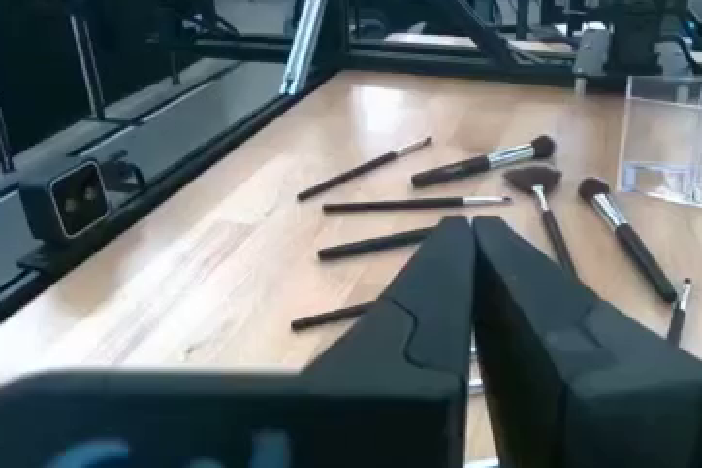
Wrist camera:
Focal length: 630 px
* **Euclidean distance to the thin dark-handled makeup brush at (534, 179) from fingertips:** 0.40 metres.
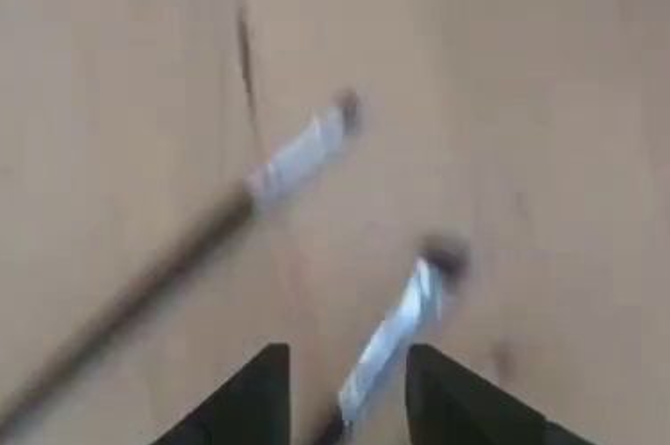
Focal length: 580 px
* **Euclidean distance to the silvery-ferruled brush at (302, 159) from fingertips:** 0.07 metres.
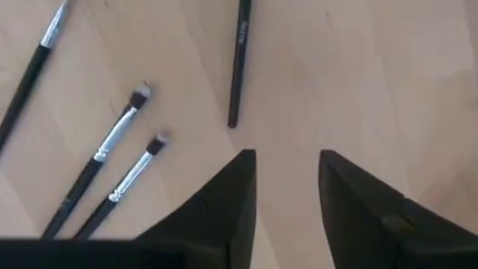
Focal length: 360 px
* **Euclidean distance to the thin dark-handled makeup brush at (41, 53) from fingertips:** 0.16 metres.
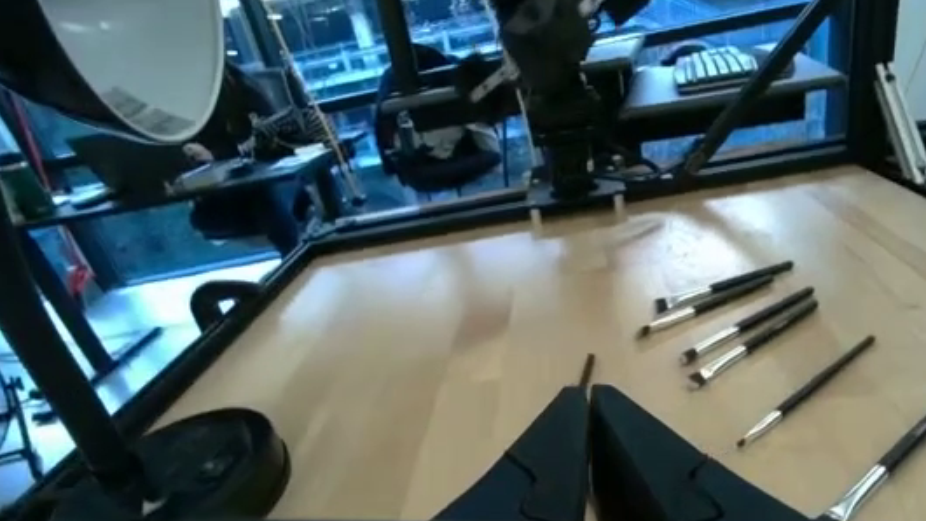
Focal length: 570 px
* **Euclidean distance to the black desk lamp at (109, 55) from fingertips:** 0.26 metres.
